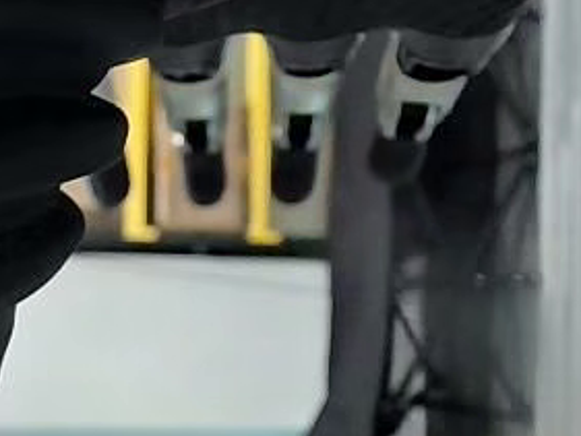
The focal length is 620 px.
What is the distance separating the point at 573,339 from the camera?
114.9cm

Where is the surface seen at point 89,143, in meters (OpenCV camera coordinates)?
(-0.022, -0.008, 0.068)

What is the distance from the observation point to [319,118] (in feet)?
0.50

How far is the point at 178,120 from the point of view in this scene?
0.478 feet

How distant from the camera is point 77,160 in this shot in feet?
0.22

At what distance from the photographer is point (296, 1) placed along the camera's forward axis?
0.09 metres

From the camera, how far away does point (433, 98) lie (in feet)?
0.45

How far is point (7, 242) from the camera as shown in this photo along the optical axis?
0.228 ft

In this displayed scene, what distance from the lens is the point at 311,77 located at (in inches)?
5.17

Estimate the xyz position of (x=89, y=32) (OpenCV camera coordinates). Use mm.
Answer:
(-20, -18, 61)

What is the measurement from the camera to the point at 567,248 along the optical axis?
3.858 ft

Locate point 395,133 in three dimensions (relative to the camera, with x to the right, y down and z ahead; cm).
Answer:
(2.4, -1.9, 15.4)
